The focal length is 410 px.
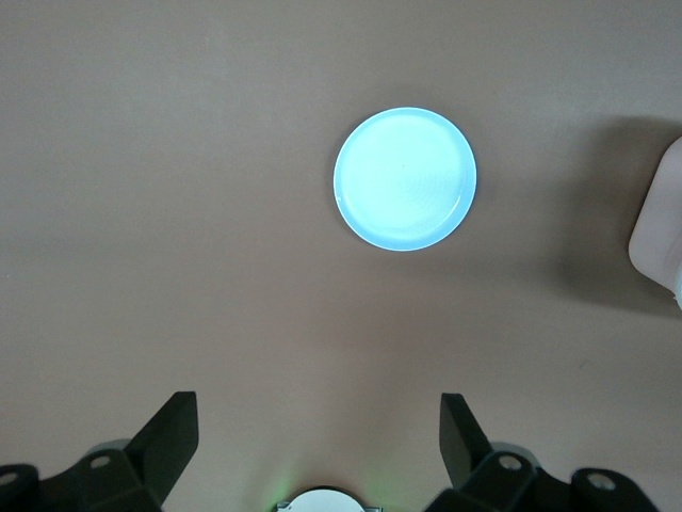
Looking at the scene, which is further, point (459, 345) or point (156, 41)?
point (459, 345)

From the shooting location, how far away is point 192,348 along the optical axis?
64.4 centimetres

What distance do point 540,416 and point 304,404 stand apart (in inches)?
14.80

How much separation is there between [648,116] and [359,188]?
0.375 metres

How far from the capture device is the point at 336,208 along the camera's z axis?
57.0 cm

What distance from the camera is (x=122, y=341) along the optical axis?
646 mm

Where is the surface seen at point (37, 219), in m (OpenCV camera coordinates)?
(-0.446, -0.060, 0.595)

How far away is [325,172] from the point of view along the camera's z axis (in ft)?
1.825

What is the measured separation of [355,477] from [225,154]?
0.562m

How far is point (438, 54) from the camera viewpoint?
50.9cm

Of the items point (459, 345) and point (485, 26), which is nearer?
point (485, 26)

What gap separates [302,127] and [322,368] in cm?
35.8

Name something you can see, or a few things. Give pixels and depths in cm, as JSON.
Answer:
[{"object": "blue plate", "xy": [404, 178], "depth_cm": 54.9}]

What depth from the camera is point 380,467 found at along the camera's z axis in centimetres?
69.2

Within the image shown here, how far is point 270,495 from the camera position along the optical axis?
72.1 centimetres

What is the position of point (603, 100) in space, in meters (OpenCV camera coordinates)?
(0.326, -0.200, 0.514)

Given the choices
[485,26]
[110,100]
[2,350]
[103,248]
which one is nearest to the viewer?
[485,26]

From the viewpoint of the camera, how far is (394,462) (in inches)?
27.05
